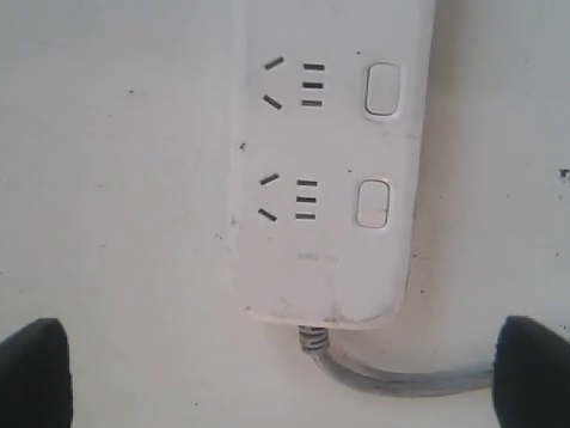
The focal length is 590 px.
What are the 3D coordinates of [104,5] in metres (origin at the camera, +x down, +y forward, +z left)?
(-0.084, 0.234, 0.072)

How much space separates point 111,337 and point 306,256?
0.344 ft

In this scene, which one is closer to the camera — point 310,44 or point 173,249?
point 310,44

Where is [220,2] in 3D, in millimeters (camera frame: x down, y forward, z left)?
(-83, 231, 25)

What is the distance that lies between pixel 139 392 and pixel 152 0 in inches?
6.73

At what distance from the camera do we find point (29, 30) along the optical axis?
0.784ft

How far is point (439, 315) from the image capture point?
0.819ft

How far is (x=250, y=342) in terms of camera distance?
0.855ft

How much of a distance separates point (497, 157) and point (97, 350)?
0.192 meters

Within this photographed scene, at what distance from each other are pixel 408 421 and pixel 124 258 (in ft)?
0.465

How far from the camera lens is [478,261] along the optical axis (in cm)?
24.4

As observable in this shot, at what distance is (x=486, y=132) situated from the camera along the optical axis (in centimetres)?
23.4

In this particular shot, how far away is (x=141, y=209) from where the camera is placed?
0.252 m

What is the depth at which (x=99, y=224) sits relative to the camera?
25.5 centimetres

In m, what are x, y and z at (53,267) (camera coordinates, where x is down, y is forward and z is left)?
(0.024, 0.261, 0.103)

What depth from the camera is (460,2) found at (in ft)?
0.741

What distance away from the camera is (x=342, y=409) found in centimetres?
26.1

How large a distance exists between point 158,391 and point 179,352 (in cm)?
2.2

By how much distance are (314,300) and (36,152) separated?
0.134 m
